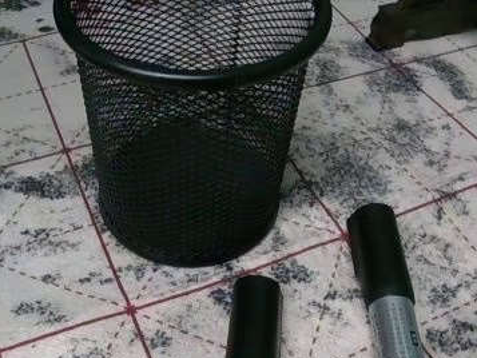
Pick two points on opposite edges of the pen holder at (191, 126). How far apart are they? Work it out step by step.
Actual size ~ 7.5 cm
Edges: (89, 123), (306, 72)
Apparent size = sqrt((306 - 89)**2 + (123 - 72)**2) = 223 px
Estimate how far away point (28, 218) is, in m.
0.232
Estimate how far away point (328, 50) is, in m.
0.317
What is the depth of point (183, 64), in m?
0.227
